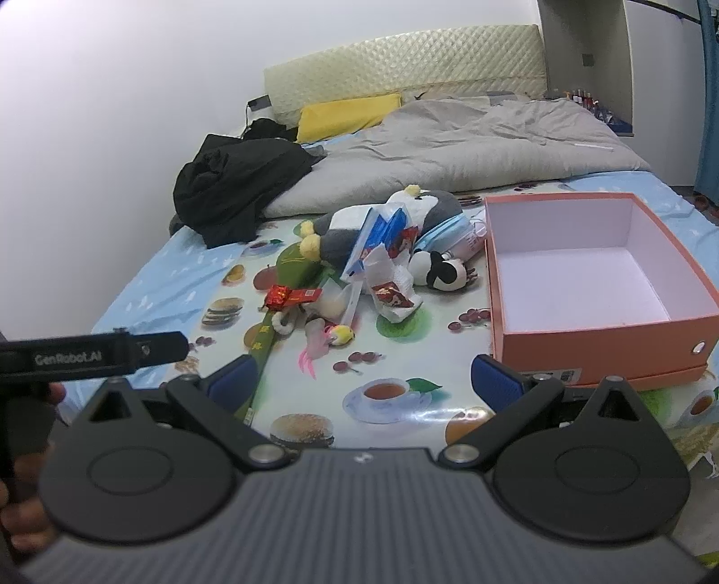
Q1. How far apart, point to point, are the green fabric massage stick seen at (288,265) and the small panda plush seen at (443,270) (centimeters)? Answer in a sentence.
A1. In the real scene, the green fabric massage stick seen at (288,265) and the small panda plush seen at (443,270) are separated by 30.3 cm, point to point.

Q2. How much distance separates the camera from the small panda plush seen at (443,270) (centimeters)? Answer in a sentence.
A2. The camera sees the small panda plush seen at (443,270) at a depth of 52.0 cm.

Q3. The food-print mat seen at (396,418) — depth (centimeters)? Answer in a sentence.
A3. From the lens, the food-print mat seen at (396,418) is about 38.0 cm away.

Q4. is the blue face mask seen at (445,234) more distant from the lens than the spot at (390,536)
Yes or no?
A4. Yes.

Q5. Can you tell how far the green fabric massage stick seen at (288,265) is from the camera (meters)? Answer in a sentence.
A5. From the lens, the green fabric massage stick seen at (288,265) is about 0.646 m away.

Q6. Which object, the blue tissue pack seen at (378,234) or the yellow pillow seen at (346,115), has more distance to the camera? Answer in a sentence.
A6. Of the blue tissue pack seen at (378,234) and the yellow pillow seen at (346,115), the more distant from the viewpoint is the yellow pillow.

